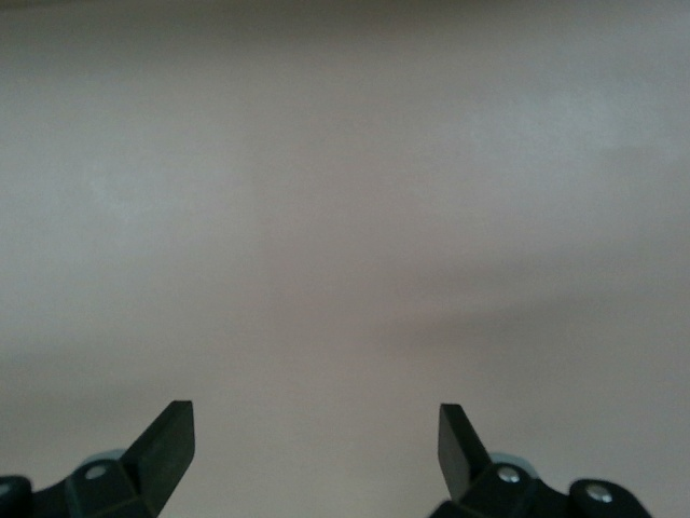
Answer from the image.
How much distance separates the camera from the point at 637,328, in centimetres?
about 58.6 centimetres
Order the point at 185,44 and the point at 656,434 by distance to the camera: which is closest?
the point at 185,44
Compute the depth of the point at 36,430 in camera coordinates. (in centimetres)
about 54.9 centimetres
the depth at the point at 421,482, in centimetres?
about 59.2 centimetres
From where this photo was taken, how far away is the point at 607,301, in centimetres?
about 58.0 centimetres
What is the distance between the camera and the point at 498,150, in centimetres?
about 54.9 centimetres
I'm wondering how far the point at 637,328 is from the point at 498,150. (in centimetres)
about 32.3 centimetres
